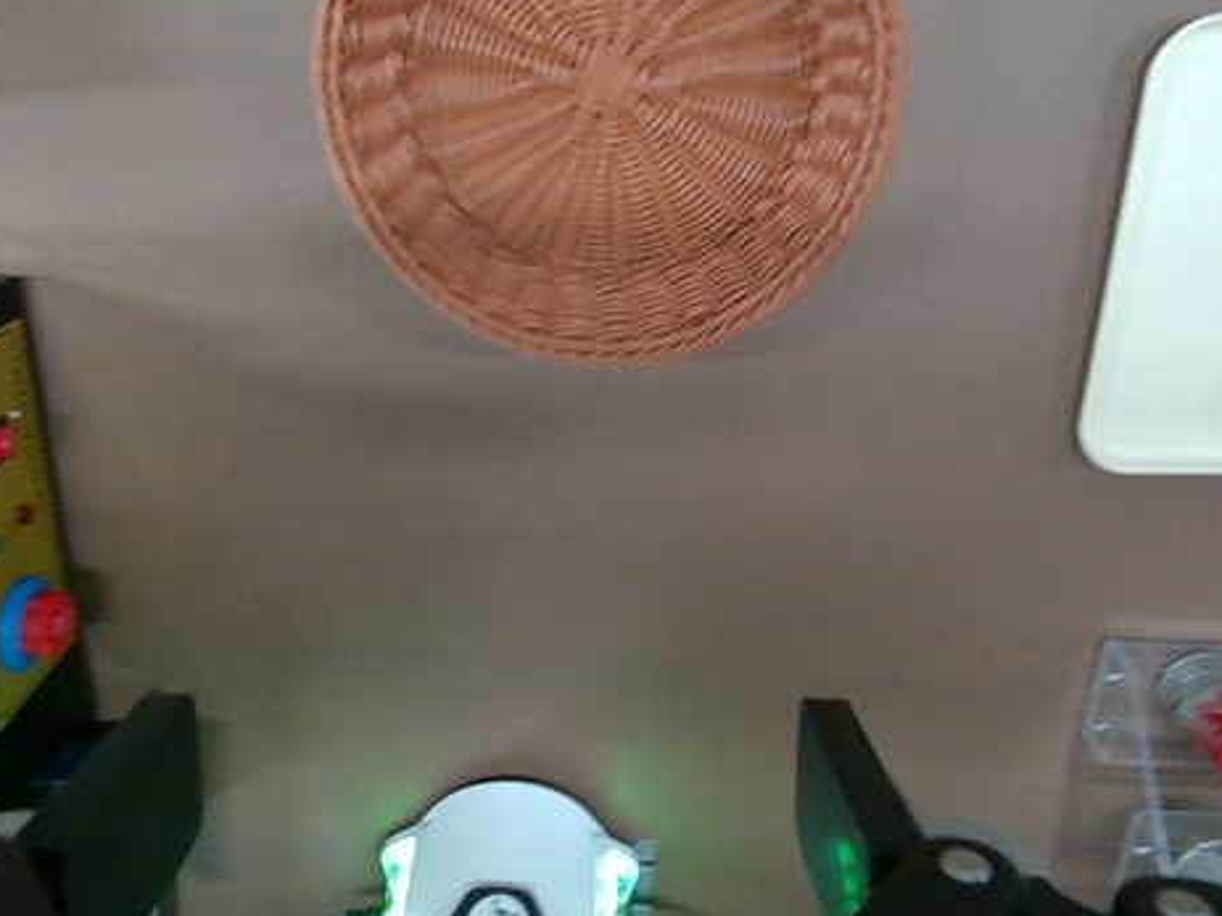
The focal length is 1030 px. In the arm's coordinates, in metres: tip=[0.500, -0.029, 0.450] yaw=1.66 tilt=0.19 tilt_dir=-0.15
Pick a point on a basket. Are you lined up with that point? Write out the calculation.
Basket: pixel (613, 14)
Where the gripper would land: (589, 214)
Error right in the picture ≈ 0.014 m
Error up in the picture ≈ 0.106 m
Picture right, in the arm's axes = (cos(yaw), sin(yaw)) = (cos(1.66), sin(1.66)) = (-0.089, 0.996)
Picture up, in the arm's axes = (-sin(yaw), cos(yaw)) = (-0.996, -0.089)
Move = error right · picture right + error up · picture up = 0.014 · (-0.089, 0.996) + 0.106 · (-0.996, -0.089) = (-0.107, 0.005) m
Target = tip + move = (0.500, -0.029) + (-0.107, 0.005) = (0.393, -0.024) m
Length of the move = √((-0.107)² + 0.005²) = 0.107 m
Lined up (within 0.02 m)? 0.107 ≥ 0.02, so no
